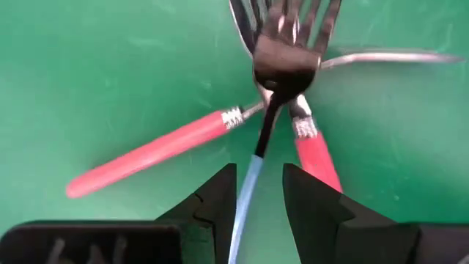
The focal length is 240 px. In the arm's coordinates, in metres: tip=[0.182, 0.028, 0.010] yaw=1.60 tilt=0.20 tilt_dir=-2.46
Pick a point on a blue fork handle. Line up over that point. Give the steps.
Blue fork handle: at (246, 192)
Spot straight below the gripper: (262, 162)
Offset right in the image ~ -0.008 m
Offset up in the image ~ -0.017 m
Image right, in the arm's axes = (cos(yaw), sin(yaw)) = (cos(1.60), sin(1.60)) = (-0.029, 1.000)
Image up, in the arm's axes = (-sin(yaw), cos(yaw)) = (-1.000, -0.029)
Move = offset right * image right + offset up * image up = -0.008 * (-0.029, 1.000) + (-0.017) * (-1.000, -0.029) = (0.017, -0.008) m
Target = tip + move = (0.182, 0.028) + (0.017, -0.008) = (0.199, 0.020) m
Length of the move = sqrt(0.017**2 + (-0.008)**2) = 0.019 m
Lined up before moving (within 0.02 m)? 0.019 < 0.02, so yes
